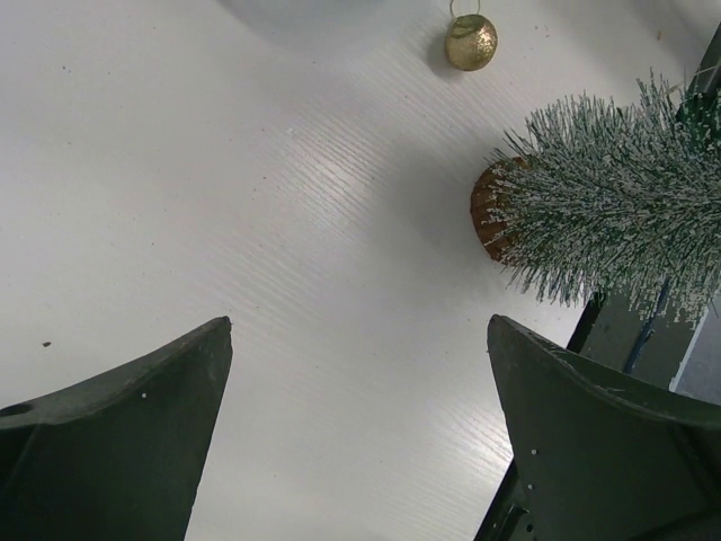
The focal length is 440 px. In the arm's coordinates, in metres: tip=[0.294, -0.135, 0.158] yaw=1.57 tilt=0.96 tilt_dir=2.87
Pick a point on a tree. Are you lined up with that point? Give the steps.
Tree: pixel (617, 214)
Spot straight below the gripper: (284, 307)
Offset right in the image ≈ 0.152 m
Offset up in the image ≈ 0.049 m
Image right, in the arm's axes = (cos(yaw), sin(yaw)) = (cos(1.57), sin(1.57)) = (0.001, 1.000)
Image up, in the arm's axes = (-sin(yaw), cos(yaw)) = (-1.000, 0.001)
Move = offset right · image right + offset up · image up = 0.152 · (0.001, 1.000) + 0.049 · (-1.000, 0.001) = (-0.049, 0.152) m
New position = tip + move = (0.294, -0.135) + (-0.049, 0.152) = (0.245, 0.017) m
Length of the move = √((-0.049)² + 0.152²) = 0.160 m
Lined up (within 0.02 m)? 0.160 ≥ 0.02, so no
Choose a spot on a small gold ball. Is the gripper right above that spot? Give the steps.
Small gold ball: pixel (471, 42)
Spot straight below the gripper: (284, 307)
Offset right in the image ≈ 0.127 m
Offset up in the image ≈ 0.184 m
Image right, in the arm's axes = (cos(yaw), sin(yaw)) = (cos(1.57), sin(1.57)) = (0.001, 1.000)
Image up, in the arm's axes = (-sin(yaw), cos(yaw)) = (-1.000, 0.001)
Move = offset right · image right + offset up · image up = 0.127 · (0.001, 1.000) + 0.184 · (-1.000, 0.001) = (-0.184, 0.127) m
New position = tip + move = (0.294, -0.135) + (-0.184, 0.127) = (0.110, -0.008) m
Length of the move = √((-0.184)² + 0.127²) = 0.224 m
Lined up (within 0.02 m)? 0.224 ≥ 0.02, so no
